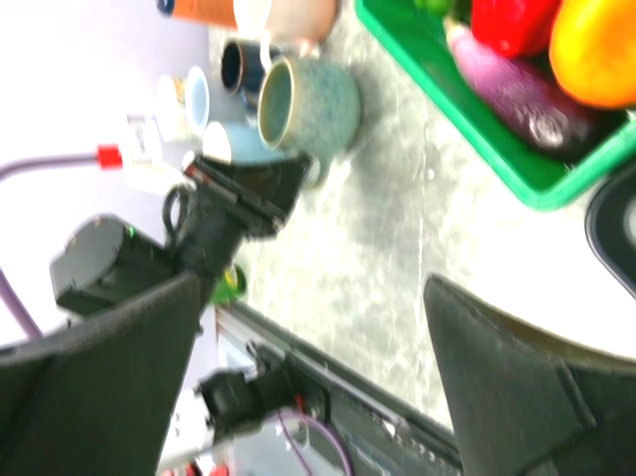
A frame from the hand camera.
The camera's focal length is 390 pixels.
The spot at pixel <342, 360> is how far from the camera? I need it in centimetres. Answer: 51.7
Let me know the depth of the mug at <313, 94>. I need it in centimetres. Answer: 37.7
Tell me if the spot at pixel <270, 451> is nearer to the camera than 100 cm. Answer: Yep.
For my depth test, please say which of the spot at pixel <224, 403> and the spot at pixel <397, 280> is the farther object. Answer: spot at pixel <224, 403>
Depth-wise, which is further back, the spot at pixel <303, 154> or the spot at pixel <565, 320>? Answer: spot at pixel <303, 154>
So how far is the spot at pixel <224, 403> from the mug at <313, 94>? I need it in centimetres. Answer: 41.1
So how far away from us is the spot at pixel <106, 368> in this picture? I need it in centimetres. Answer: 8.6
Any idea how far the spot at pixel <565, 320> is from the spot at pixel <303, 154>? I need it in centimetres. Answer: 26.0
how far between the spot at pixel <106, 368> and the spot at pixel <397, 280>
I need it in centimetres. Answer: 35.8
